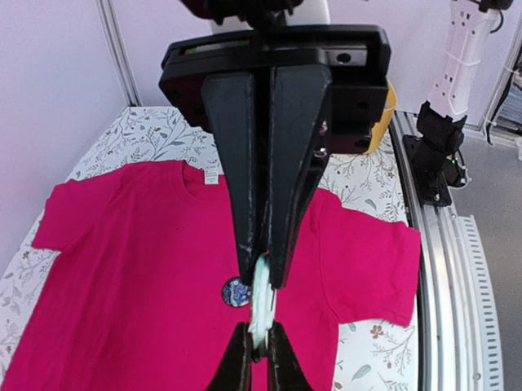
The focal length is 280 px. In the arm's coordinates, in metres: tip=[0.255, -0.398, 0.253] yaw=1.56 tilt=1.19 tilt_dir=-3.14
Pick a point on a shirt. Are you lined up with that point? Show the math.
Shirt: at (133, 314)
Where the gripper would land if it went straight down: (259, 332)
Error right in the image ~ -0.183 m
Error up in the image ~ 0.074 m
Image right, in the arm's axes = (cos(yaw), sin(yaw)) = (cos(1.56), sin(1.56)) = (0.011, 1.000)
Image up, in the arm's axes = (-sin(yaw), cos(yaw)) = (-1.000, 0.011)
Move = error right * image right + error up * image up = -0.183 * (0.011, 1.000) + 0.074 * (-1.000, 0.011) = (-0.076, -0.182) m
Goal = tip + move = (0.255, -0.398) + (-0.076, -0.182) = (0.179, -0.580) m
Length of the move = sqrt((-0.076)**2 + (-0.182)**2) = 0.197 m
Lined up (within 0.02 m)? 0.197 >= 0.02, so no
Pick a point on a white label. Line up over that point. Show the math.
White label: at (210, 171)
Where the gripper would land if it went straight down: (259, 332)
Error right in the image ~ -0.099 m
Error up in the image ~ 0.342 m
Image right, in the arm's axes = (cos(yaw), sin(yaw)) = (cos(1.56), sin(1.56)) = (0.011, 1.000)
Image up, in the arm's axes = (-sin(yaw), cos(yaw)) = (-1.000, 0.011)
Move = error right * image right + error up * image up = -0.099 * (0.011, 1.000) + 0.342 * (-1.000, 0.011) = (-0.343, -0.095) m
Goal = tip + move = (0.255, -0.398) + (-0.343, -0.095) = (-0.088, -0.493) m
Length of the move = sqrt((-0.343)**2 + (-0.095)**2) = 0.356 m
Lined up already (within 0.02 m)? 0.356 >= 0.02, so no
